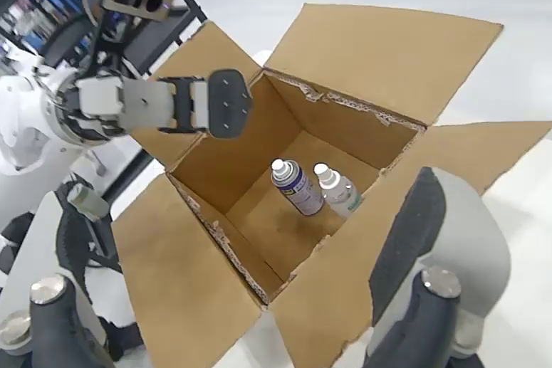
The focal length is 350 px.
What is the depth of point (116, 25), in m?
0.301
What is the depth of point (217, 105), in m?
0.294
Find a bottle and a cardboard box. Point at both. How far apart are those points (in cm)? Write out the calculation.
Bottle: at (288, 175), depth ≈ 47.2 cm
Cardboard box: at (355, 86), depth ≈ 40.2 cm
Offset across the image ≈ 13.2 cm
Depth offset = 47.2 - 40.2 = 7.0 cm
Straight-line distance = sqrt(offset across the image^2 + depth offset^2) = sqrt(13.2^2 + 7.0^2) = 14.9 cm
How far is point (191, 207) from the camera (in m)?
0.451
